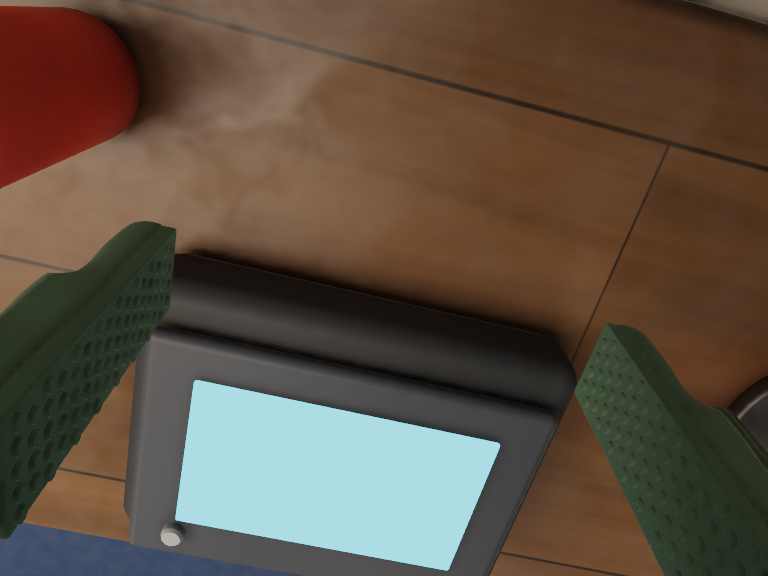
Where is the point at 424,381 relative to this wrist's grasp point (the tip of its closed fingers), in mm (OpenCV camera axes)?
(19, 39, 144)

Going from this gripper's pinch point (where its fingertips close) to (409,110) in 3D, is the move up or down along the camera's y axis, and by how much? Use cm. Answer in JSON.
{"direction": "up", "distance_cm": 9.1}

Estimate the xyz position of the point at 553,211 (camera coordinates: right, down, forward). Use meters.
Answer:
(0.086, -0.039, 0.300)

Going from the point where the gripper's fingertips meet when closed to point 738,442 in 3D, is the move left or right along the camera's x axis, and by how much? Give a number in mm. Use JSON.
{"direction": "right", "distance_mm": 64}

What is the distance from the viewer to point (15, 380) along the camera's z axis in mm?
80

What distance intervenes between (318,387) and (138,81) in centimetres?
16.5

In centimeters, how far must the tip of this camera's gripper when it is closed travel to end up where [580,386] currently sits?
5.3

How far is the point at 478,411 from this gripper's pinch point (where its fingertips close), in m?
0.154

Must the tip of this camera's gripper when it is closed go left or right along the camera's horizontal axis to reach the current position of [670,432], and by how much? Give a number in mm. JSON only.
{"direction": "right", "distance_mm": 53}

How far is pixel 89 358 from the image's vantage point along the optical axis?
97 mm

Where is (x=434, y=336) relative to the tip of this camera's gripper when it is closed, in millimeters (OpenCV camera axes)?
(23, 17, 143)

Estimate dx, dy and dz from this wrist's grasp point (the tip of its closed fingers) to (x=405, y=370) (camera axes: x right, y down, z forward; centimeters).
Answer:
(0.9, 3.3, 14.2)

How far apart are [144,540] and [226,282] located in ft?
0.507

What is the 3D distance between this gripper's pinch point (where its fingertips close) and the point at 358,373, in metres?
0.138

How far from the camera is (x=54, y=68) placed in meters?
0.209

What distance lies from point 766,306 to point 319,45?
0.271 metres

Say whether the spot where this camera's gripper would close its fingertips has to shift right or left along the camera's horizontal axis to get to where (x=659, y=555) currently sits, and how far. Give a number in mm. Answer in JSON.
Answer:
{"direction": "right", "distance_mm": 49}

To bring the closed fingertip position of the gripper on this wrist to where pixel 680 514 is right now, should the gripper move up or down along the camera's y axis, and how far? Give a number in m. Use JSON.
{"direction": "down", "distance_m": 0.033}

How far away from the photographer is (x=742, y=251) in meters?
0.309

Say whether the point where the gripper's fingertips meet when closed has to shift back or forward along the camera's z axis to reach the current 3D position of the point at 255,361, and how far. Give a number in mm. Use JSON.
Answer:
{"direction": "forward", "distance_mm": 127}
